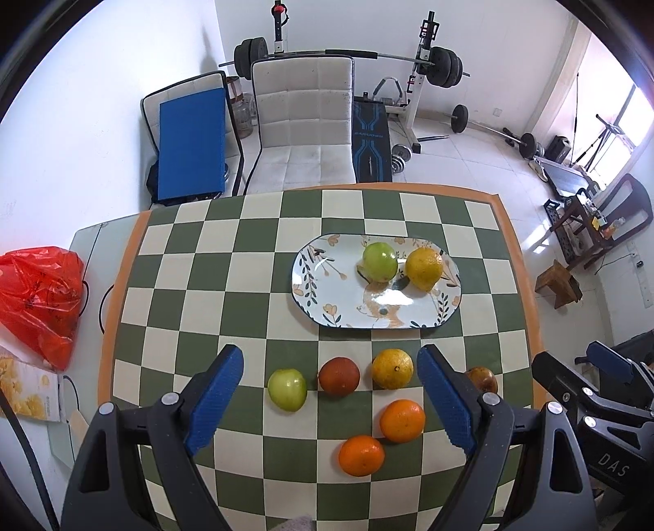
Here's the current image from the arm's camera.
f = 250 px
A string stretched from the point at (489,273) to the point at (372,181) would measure 108.8 centimeters.
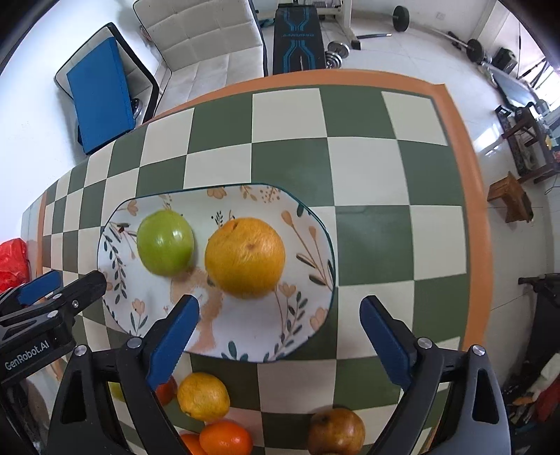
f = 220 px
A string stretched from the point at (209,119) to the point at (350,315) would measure 27.2 centimeters.
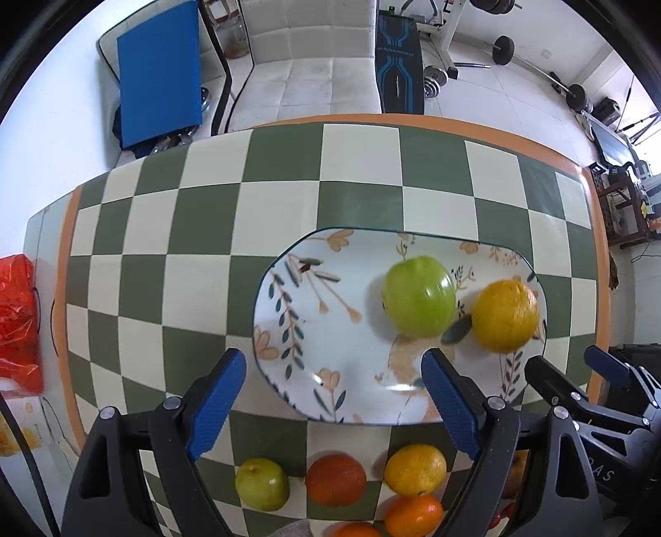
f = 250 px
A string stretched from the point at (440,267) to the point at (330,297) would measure 9.3 centimeters.
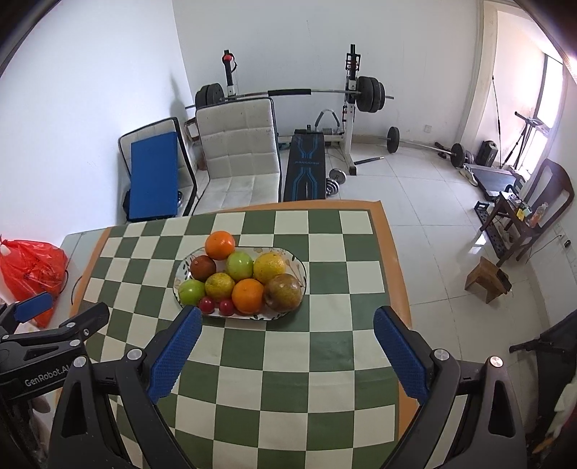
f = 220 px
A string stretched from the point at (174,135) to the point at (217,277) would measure 91.8 centimeters.
